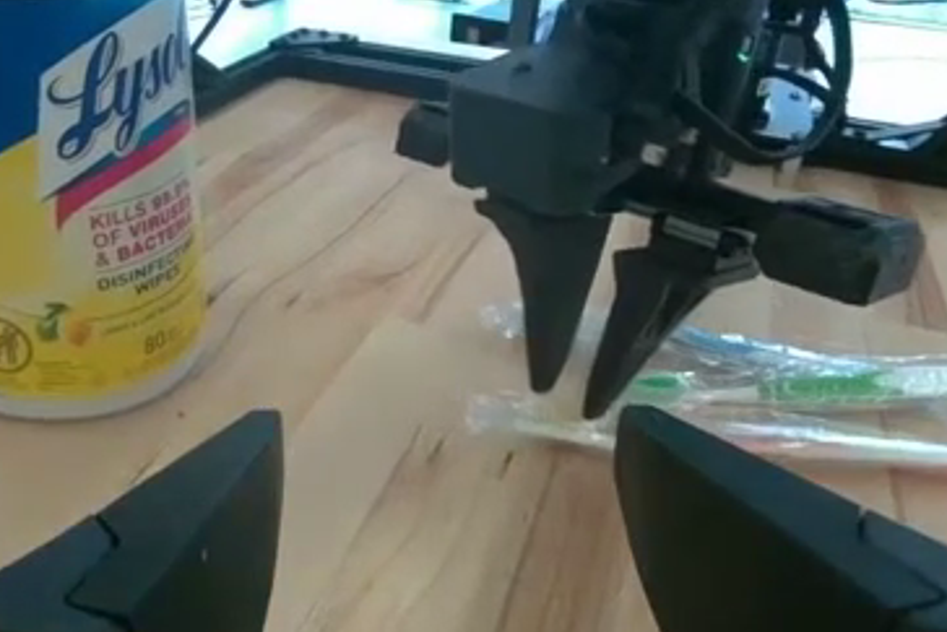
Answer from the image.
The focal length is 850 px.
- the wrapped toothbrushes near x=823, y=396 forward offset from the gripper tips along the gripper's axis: 9 inches.
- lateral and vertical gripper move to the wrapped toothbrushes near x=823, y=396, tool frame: Right by 7 inches, down by 4 inches.
